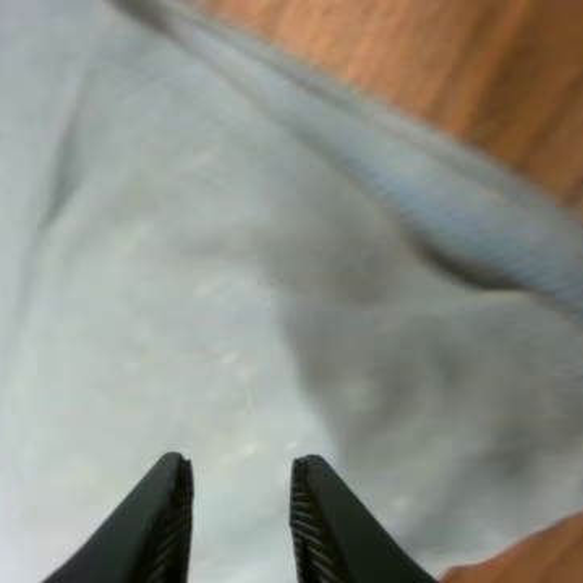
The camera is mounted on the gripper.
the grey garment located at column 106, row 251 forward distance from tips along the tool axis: 6.7 centimetres.
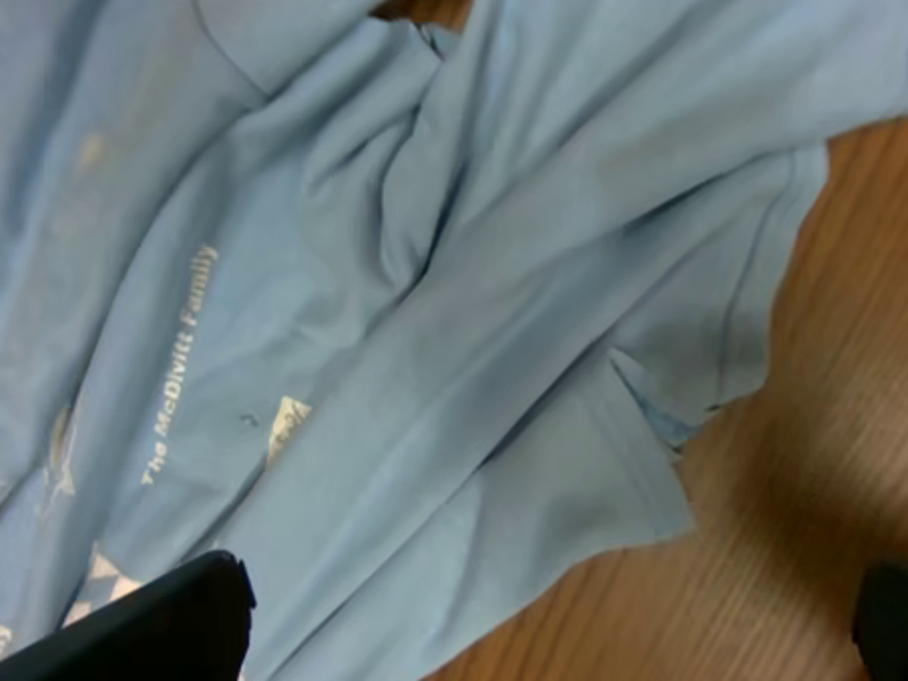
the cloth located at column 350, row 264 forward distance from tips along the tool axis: 16.8 centimetres.
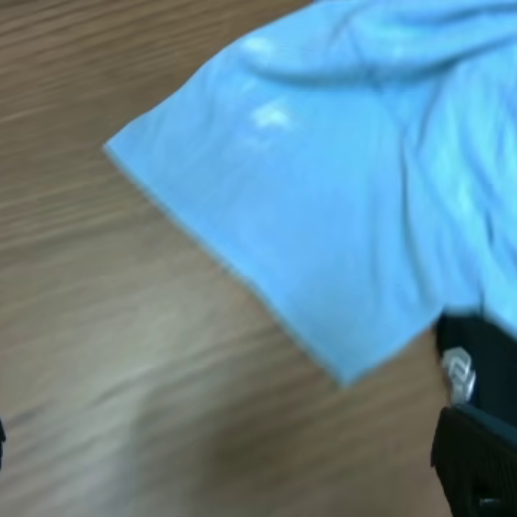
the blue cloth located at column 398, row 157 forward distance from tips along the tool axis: 19.1 centimetres.
